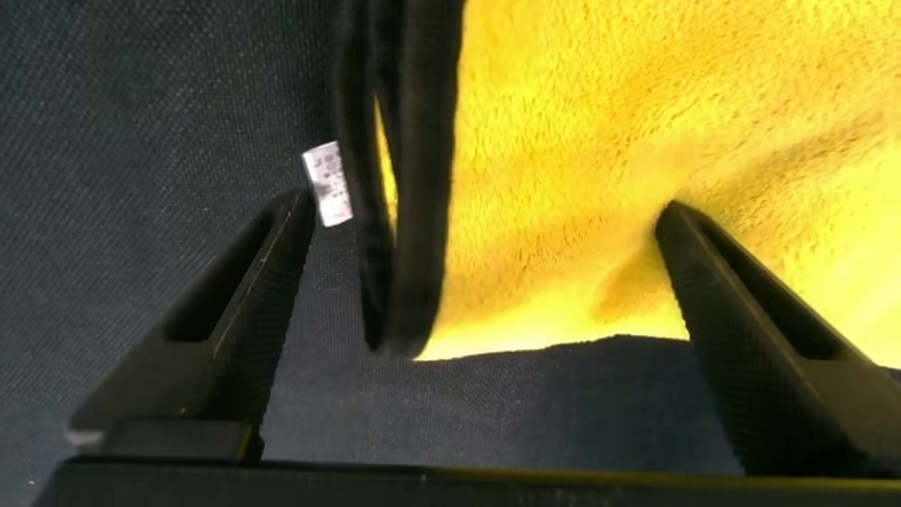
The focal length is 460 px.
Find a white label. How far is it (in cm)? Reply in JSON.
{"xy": [324, 157], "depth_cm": 12.3}
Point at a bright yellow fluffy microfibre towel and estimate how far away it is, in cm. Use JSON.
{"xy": [642, 103], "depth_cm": 11.0}
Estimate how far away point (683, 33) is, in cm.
10.2
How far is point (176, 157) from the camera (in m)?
0.128
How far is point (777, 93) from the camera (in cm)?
10.6
